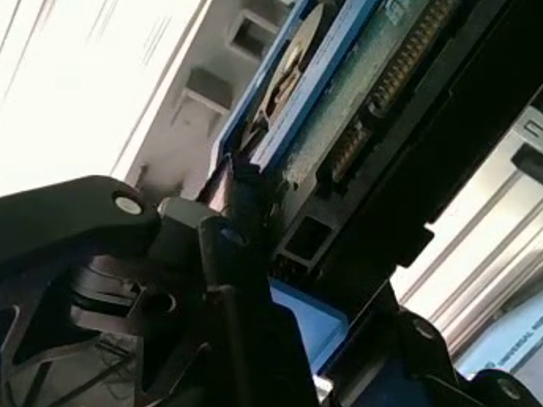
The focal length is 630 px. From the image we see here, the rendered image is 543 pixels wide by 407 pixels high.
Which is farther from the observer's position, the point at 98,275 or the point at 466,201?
the point at 466,201

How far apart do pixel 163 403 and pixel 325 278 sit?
0.183 feet

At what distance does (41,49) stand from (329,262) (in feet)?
1.442

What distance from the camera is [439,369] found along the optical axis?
0.116m

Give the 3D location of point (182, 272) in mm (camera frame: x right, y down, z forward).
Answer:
(-16, 13, 114)

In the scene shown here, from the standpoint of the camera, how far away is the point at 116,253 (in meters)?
0.105

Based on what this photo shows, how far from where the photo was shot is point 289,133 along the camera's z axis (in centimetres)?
15.0

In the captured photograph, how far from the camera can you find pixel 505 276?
1.974 ft

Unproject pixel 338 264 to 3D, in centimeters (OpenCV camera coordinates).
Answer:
(1.4, 1.2, 12.7)

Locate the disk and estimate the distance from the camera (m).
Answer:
(371, 74), 0.122 m

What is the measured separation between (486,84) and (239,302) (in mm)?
59

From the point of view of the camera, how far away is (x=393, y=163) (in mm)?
120

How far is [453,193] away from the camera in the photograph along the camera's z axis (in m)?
0.122

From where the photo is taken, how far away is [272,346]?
8.8 centimetres

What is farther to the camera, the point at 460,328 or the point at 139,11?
the point at 460,328

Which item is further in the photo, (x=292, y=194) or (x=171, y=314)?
(x=292, y=194)

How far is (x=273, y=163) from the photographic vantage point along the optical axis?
15.2 centimetres
